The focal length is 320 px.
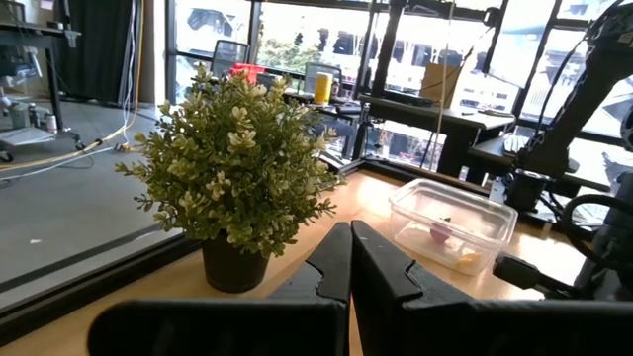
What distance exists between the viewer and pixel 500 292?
16.12 inches

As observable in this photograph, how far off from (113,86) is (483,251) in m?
4.505

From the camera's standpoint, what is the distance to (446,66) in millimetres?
1211

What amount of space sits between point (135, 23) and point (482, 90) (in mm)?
3656

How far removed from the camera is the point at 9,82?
3.144 meters

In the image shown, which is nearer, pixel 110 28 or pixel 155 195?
pixel 155 195

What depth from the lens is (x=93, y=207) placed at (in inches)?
87.10

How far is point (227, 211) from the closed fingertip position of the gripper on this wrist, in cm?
15.9

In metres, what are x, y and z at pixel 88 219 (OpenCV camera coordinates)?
(-1.512, 0.245, 2.073)

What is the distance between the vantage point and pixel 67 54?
3736 mm

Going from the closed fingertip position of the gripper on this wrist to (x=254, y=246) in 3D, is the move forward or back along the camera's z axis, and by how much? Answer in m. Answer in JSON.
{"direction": "forward", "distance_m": 0.134}

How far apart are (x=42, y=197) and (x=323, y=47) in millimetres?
2775

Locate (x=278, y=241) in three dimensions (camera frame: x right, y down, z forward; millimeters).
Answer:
(-33, 48, 255)

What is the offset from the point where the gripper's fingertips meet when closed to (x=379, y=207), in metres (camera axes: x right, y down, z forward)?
(0.103, 0.029, 0.496)

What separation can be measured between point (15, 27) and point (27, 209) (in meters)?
1.569

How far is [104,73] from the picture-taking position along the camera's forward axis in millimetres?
3762

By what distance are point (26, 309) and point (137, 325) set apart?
12.48 inches

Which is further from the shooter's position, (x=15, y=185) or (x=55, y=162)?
(x=55, y=162)

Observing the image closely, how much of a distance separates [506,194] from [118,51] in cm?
431.0

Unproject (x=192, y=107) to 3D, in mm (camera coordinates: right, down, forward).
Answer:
(-104, -61, 260)

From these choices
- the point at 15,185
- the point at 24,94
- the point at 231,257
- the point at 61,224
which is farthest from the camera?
the point at 24,94

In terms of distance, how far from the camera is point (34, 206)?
2.099 meters

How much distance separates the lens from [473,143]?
1.016 meters

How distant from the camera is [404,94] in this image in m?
1.198

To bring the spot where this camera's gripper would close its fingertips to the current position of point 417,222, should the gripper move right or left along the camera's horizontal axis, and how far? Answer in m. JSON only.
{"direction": "right", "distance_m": 0.128}

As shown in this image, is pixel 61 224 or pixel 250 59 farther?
pixel 250 59

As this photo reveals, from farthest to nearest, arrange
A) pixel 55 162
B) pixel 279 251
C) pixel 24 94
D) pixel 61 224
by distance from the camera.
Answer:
pixel 24 94
pixel 55 162
pixel 61 224
pixel 279 251
